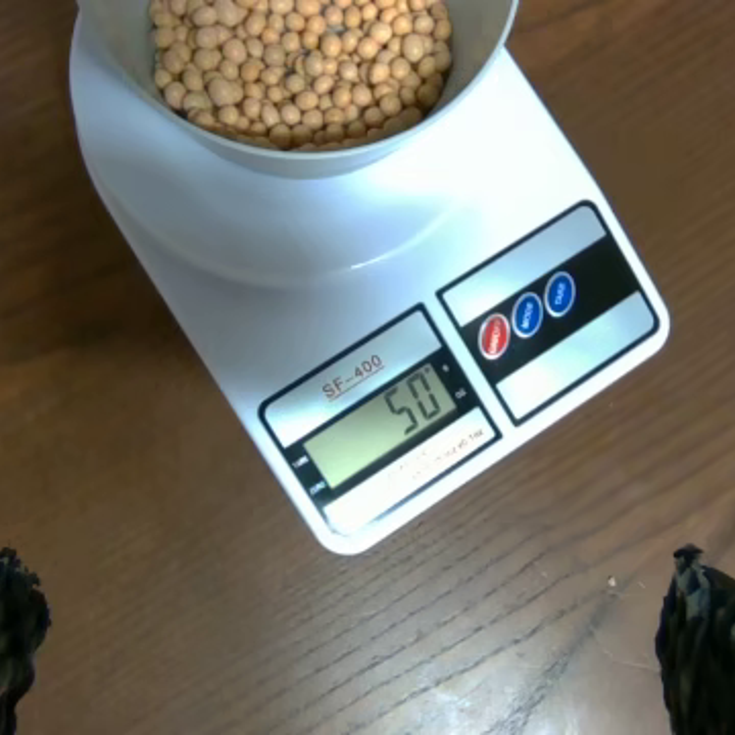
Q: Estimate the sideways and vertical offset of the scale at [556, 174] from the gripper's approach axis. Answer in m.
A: Shift 0.072 meters to the right and 0.030 meters up.
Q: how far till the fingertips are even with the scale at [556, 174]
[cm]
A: Close to 17.3 centimeters.
